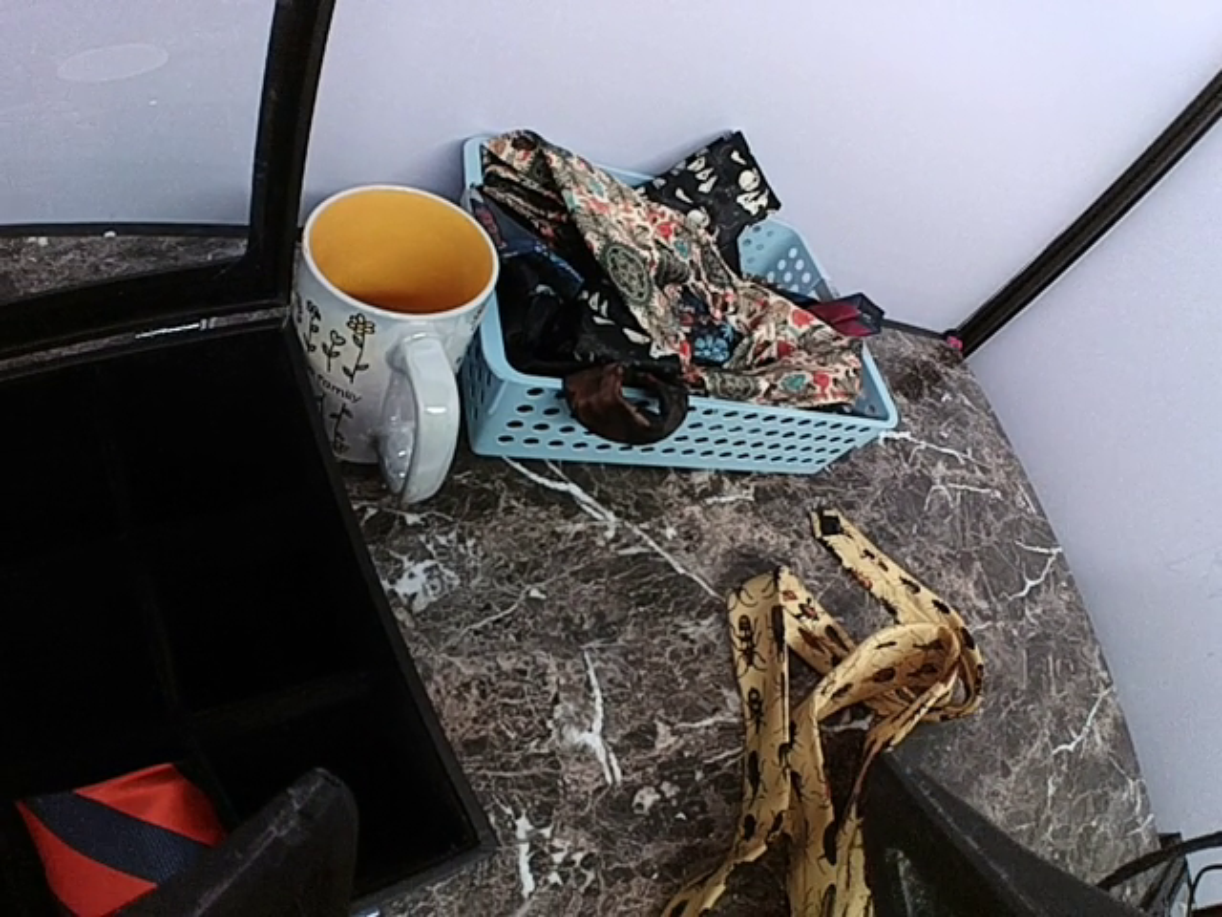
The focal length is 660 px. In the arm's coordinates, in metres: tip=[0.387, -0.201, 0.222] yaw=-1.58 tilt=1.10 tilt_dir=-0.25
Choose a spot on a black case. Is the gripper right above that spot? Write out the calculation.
Black case: pixel (172, 574)
Spot straight below the gripper: (434, 837)
Gap right in the picture ≈ -0.114 m
Gap up in the picture ≈ 0.084 m
Picture right, in the arm's axes = (cos(yaw), sin(yaw)) = (cos(-1.58), sin(-1.58)) = (-0.009, -1.000)
Picture up, in the arm's axes = (-sin(yaw), cos(yaw)) = (1.000, -0.009)
Move = gap right × picture right + gap up × picture up = -0.114 × (-0.009, -1.000) + 0.084 × (1.000, -0.009) = (0.085, 0.113) m
Goal = tip + move = (0.387, -0.201) + (0.085, 0.113) = (0.472, -0.088) m
Length of the move = √(0.085² + 0.113²) = 0.141 m
Lined up (within 0.02 m)? 0.141 ≥ 0.02, so no
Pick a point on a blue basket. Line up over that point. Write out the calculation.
Blue basket: pixel (764, 430)
Spot straight below the gripper: (434, 837)
Gap right in the picture ≈ 0.178 m
Gap up in the picture ≈ 0.236 m
Picture right, in the arm's axes = (cos(yaw), sin(yaw)) = (cos(-1.58), sin(-1.58)) = (-0.009, -1.000)
Picture up, in the arm's axes = (-sin(yaw), cos(yaw)) = (1.000, -0.009)
Move = gap right × picture right + gap up × picture up = 0.178 × (-0.009, -1.000) + 0.236 × (1.000, -0.009) = (0.234, -0.180) m
Goal = tip + move = (0.387, -0.201) + (0.234, -0.180) = (0.621, -0.381) m
Length of the move = √(0.234² + (-0.180)²) = 0.295 m
Lined up to begin with (within 0.02 m)? 0.295 ≥ 0.02, so no
